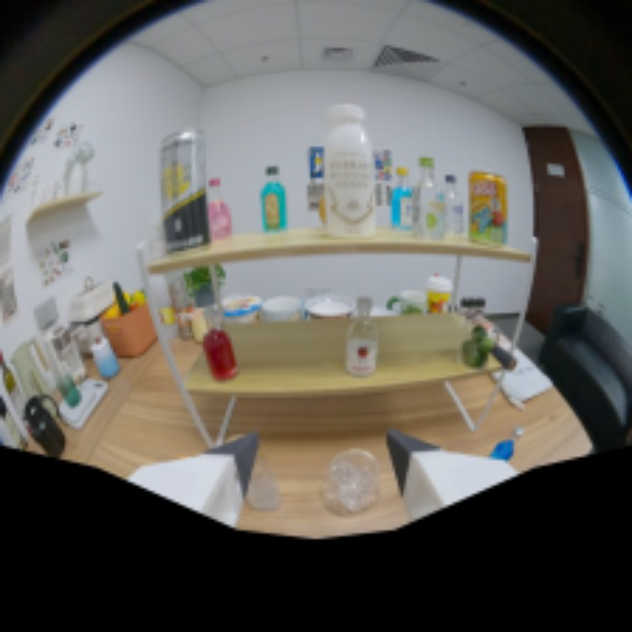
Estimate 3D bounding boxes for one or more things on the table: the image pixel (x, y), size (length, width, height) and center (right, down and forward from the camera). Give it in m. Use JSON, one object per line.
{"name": "clear glass cup", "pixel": [351, 481], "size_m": [0.075, 0.072, 0.074], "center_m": [0.044, 0.231, 0.274]}

